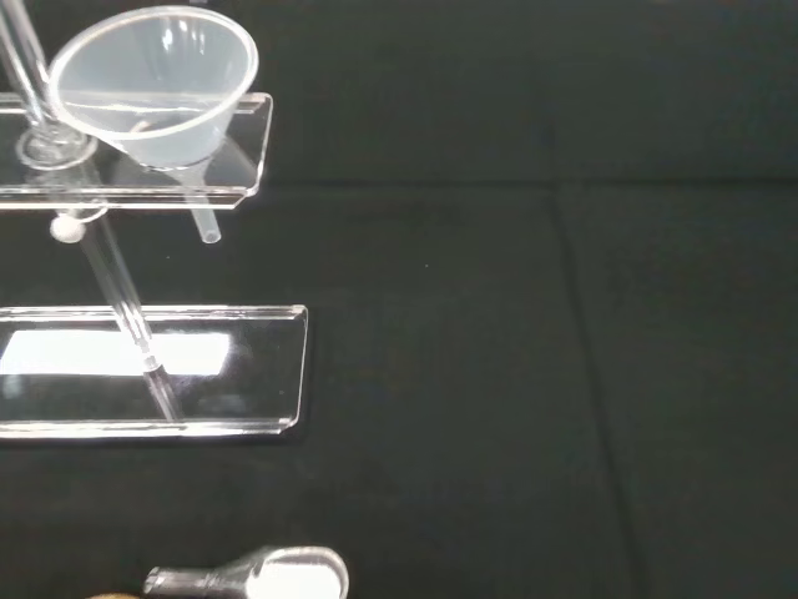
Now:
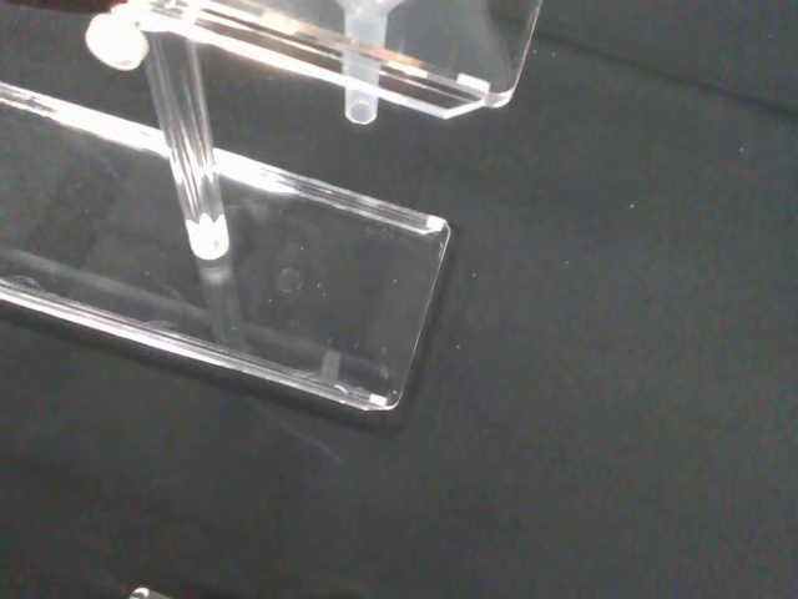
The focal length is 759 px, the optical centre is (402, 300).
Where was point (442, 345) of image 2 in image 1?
[320, 380]
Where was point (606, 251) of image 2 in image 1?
[416, 295]
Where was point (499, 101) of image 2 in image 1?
[254, 193]
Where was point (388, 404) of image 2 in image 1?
[291, 421]
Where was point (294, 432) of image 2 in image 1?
[234, 459]
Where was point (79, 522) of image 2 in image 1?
[102, 552]
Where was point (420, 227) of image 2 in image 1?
[289, 315]
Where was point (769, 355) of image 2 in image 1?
[536, 326]
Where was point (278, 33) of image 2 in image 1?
[146, 193]
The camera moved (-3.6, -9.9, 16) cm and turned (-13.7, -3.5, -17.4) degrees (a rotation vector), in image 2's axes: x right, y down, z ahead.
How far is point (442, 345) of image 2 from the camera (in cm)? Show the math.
Match in image 1: (320, 380)
Lens distortion: small
Corrected for the turn = (320, 380) rotated by (13.7, 3.5, 17.4) degrees = (373, 179)
Shift in y = 179 − 345 = -166 px
Pixels from centre = 179 − 300 = -121 px
Depth = (focal length × move down − pixels from centre × move ahead) / shift = (759 × (-9.9) − (-121) × 16) / (-166) = (-7514.1 − (-1936)) / (-166) = -5578.1 / (-166) = 33.6 cm
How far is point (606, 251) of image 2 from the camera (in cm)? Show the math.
Match in image 1: (416, 295)
Lens distortion: small
Corrected for the turn = (416, 295) rotated by (13.7, 3.5, 17.4) degrees = (492, 124)
Shift in y = 124 − 251 = -127 px
Pixels from centre = 124 − 300 = -176 px
Depth = (focal length × move down − pixels from centre × move ahead) / shift = (759 × (-9.9) − (-176) × 16) / (-127) = (-7514.1 − (-2816)) / (-127) = -4698.1 / (-127) = 37.0 cm
